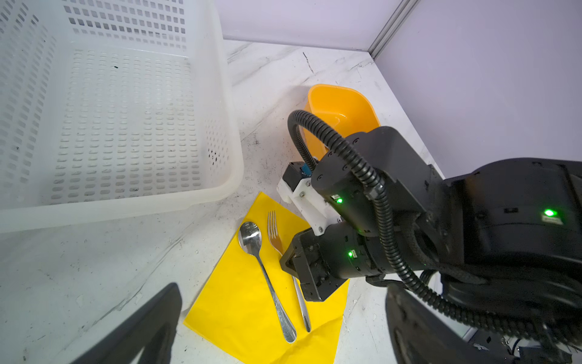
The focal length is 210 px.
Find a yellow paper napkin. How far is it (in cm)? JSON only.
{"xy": [231, 316], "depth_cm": 26.5}
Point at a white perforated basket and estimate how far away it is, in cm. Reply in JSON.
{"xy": [120, 132], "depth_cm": 30.5}
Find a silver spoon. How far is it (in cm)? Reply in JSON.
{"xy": [249, 231], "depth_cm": 30.2}
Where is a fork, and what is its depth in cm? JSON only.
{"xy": [271, 216], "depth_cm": 33.8}
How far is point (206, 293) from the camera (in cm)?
26.6
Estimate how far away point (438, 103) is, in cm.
59.4
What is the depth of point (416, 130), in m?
0.657
